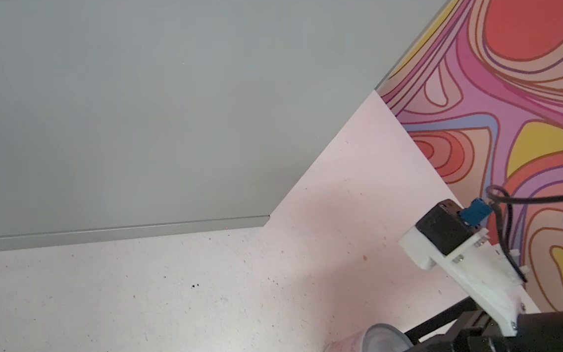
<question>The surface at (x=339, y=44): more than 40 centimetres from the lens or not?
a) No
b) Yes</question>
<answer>a</answer>
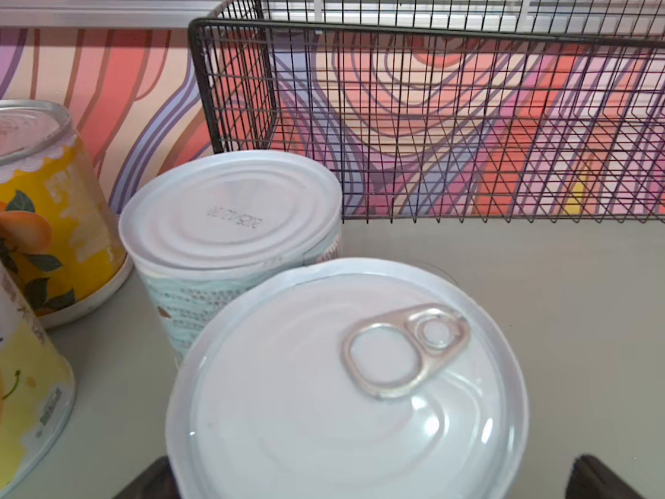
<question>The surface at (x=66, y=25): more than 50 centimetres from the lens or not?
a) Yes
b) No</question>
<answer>b</answer>
